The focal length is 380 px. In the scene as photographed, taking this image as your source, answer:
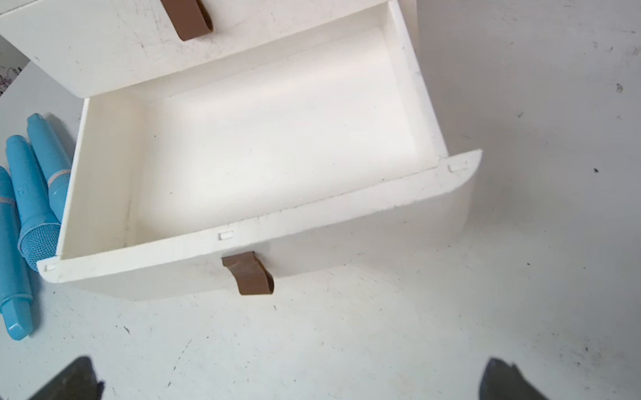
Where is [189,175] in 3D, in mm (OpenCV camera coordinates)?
(-108, -20, 302)

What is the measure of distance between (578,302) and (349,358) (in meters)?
0.16

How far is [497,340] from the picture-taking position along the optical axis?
292mm

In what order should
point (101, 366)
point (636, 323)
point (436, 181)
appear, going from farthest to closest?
1. point (101, 366)
2. point (636, 323)
3. point (436, 181)

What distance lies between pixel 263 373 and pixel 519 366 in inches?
7.32

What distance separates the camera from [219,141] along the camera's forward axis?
0.30 meters

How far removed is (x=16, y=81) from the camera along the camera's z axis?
1.894 ft

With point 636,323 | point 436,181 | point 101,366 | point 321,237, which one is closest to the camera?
point 436,181

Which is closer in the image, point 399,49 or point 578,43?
point 399,49

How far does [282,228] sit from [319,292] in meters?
0.15

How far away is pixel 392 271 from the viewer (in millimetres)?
324

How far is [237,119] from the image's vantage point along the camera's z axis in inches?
12.15

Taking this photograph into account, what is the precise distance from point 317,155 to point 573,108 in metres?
0.23

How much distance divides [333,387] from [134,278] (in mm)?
168

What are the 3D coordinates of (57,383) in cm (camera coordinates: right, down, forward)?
(-5.9, 3.8, 8.2)

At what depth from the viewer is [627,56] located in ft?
1.15

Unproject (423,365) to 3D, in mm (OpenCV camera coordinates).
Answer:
(73, 110, 295)

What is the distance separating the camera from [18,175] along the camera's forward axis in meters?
0.43

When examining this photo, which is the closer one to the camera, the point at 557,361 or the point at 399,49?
the point at 399,49

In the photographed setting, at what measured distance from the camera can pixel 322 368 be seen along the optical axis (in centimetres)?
30.8

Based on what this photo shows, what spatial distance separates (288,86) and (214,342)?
216 millimetres

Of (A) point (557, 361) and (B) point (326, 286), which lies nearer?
(A) point (557, 361)

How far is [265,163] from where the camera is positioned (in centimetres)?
28.7
